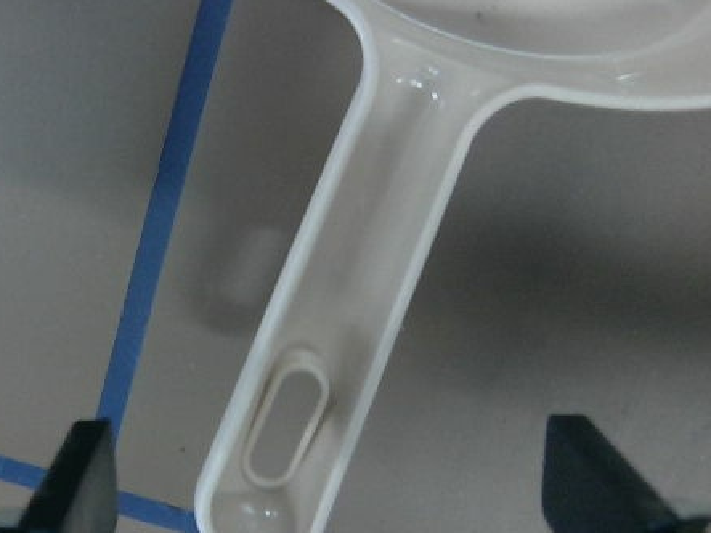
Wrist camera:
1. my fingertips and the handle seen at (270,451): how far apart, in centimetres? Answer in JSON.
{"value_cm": 11.6}
